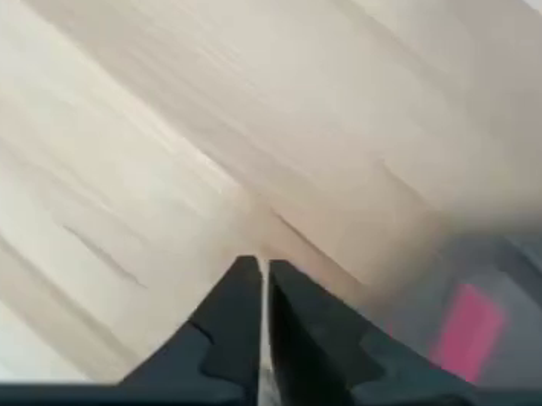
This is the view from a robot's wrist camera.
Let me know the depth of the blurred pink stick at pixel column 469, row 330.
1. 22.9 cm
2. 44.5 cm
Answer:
1.
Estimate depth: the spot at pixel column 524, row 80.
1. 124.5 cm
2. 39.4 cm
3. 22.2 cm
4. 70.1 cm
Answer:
3.
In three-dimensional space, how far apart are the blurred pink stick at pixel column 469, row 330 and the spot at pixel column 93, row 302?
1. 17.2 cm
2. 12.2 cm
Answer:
1.
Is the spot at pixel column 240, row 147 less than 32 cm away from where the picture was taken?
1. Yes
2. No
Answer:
1.
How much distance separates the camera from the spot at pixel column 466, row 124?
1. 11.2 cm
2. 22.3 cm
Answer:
2.
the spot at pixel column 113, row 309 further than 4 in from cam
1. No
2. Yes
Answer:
2.
